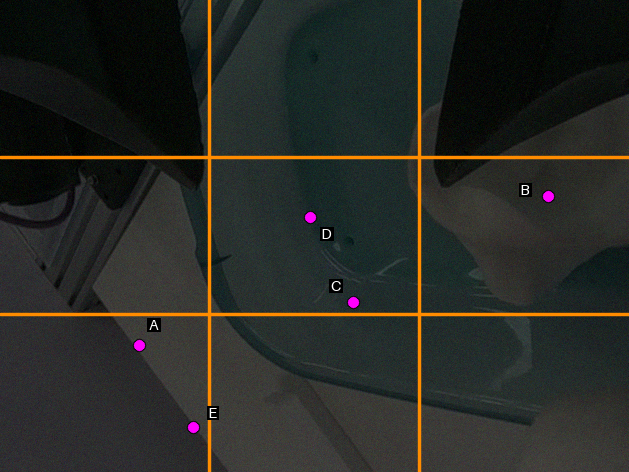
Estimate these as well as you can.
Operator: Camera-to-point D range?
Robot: 38 cm
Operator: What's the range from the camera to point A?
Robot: 60 cm
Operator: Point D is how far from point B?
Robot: 20 cm
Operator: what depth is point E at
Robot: 64 cm
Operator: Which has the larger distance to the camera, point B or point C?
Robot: point C
